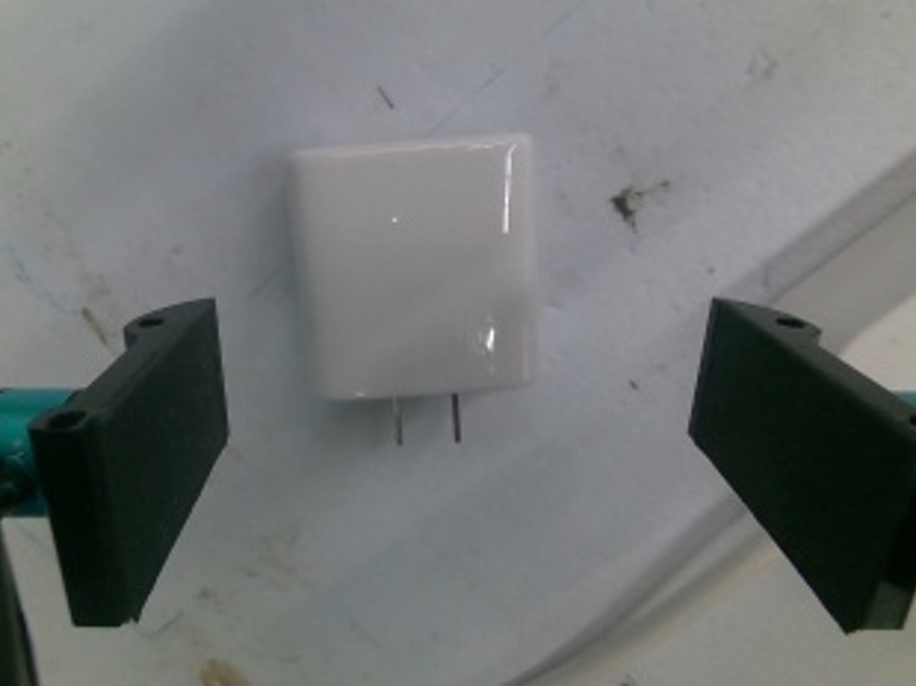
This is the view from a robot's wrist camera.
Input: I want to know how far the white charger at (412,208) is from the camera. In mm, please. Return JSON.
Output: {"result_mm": 112}
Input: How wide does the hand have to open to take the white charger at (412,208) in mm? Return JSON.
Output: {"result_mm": 42}
